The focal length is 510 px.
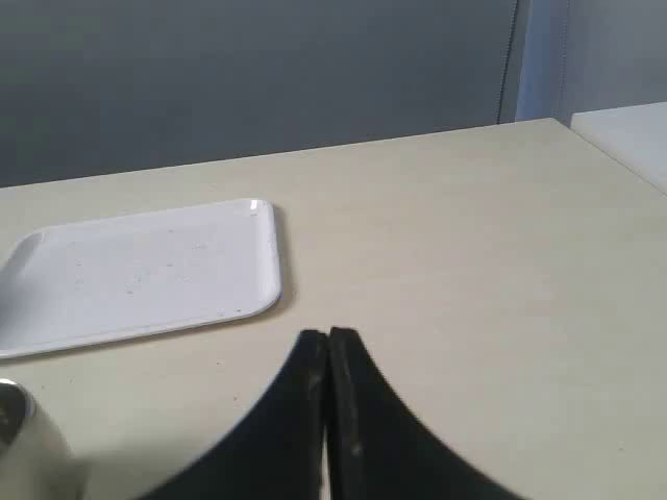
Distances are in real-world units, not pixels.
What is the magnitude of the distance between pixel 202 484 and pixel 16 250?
54.3 cm

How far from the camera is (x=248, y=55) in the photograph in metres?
0.825

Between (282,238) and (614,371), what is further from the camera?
(282,238)

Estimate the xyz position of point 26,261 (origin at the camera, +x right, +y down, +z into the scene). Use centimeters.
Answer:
(-29.8, 3.2, 50.5)

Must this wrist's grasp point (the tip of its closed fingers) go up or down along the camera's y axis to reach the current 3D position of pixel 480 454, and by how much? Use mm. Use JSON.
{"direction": "down", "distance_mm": 97}

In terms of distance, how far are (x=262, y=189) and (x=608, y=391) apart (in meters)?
0.401

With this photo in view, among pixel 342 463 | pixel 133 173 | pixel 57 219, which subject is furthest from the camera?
pixel 133 173

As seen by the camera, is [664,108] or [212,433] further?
[664,108]

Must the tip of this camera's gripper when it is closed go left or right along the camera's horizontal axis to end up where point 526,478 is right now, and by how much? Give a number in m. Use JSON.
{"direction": "right", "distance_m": 0.106}

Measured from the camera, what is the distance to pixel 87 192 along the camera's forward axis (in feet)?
2.072

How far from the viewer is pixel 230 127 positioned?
87.4 cm

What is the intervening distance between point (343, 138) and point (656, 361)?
2.230 feet

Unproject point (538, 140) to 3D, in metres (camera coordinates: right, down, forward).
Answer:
(0.256, -0.111, 0.642)

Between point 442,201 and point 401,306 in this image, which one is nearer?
point 401,306

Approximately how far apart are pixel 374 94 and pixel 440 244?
0.513 meters

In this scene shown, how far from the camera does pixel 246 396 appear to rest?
345mm

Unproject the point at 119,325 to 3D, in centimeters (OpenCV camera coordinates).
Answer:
(-17.0, 7.7, 41.3)

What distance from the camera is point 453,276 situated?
1.414ft

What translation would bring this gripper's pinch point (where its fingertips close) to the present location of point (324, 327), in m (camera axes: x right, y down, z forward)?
(-0.005, 0.043, 0.273)

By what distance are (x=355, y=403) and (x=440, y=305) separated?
1.082ft

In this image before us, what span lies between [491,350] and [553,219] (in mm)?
188

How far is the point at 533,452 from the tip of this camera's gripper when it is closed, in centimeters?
22.9

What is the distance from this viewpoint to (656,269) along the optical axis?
41.7cm

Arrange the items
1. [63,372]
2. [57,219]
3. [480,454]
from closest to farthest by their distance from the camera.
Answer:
[480,454]
[63,372]
[57,219]

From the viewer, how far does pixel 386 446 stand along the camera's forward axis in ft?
0.234

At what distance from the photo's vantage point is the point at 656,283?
15.86 inches

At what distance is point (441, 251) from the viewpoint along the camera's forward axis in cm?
46.2
